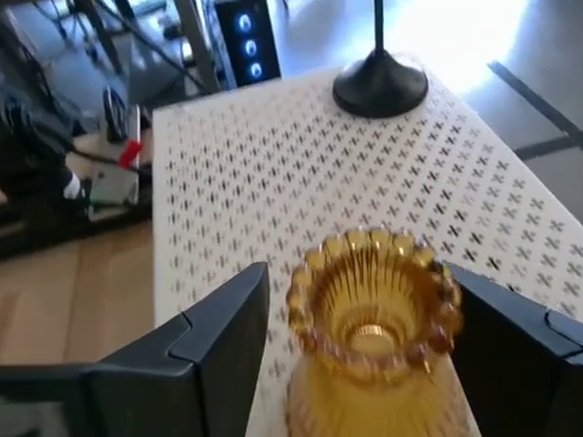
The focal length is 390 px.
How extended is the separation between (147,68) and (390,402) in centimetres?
240.7

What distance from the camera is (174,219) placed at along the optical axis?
23.4 cm

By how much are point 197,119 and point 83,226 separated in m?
0.20

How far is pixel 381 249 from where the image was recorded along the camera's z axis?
0.09 m

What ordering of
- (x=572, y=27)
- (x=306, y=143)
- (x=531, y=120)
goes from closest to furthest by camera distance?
(x=306, y=143), (x=531, y=120), (x=572, y=27)

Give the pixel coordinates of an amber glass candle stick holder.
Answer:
(374, 308)

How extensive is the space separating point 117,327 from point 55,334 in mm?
57

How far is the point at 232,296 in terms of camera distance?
0.08 metres

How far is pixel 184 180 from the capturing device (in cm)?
25.2

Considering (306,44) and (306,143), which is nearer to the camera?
(306,143)

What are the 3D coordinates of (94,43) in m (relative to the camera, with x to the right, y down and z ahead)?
(-1.199, -1.071, 2.486)

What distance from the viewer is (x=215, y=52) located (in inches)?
73.52

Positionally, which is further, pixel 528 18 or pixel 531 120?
pixel 528 18

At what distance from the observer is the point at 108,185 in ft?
1.43

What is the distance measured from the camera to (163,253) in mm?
217

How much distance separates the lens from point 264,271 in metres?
0.10

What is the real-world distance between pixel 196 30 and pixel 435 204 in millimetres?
1392

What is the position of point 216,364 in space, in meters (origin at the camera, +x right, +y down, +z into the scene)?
(-0.012, 0.024, 0.066)

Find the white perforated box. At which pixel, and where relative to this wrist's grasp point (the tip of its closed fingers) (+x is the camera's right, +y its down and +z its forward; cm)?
(507, 208), offset (9.3, -2.3, 8.9)
